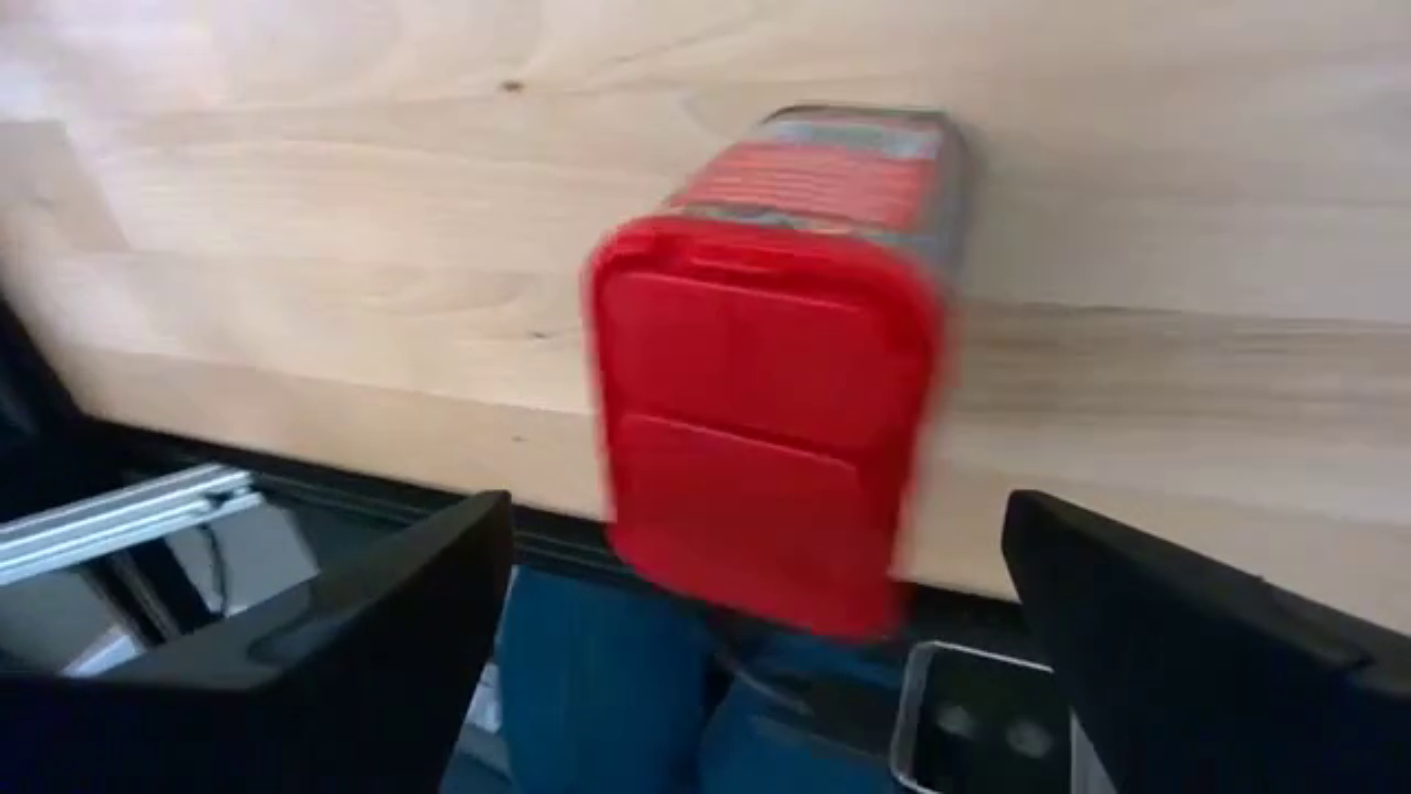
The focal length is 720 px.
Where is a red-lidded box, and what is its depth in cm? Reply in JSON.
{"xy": [772, 287], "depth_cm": 8.6}
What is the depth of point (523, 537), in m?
0.271
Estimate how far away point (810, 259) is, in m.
0.084
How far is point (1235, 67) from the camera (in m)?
0.123
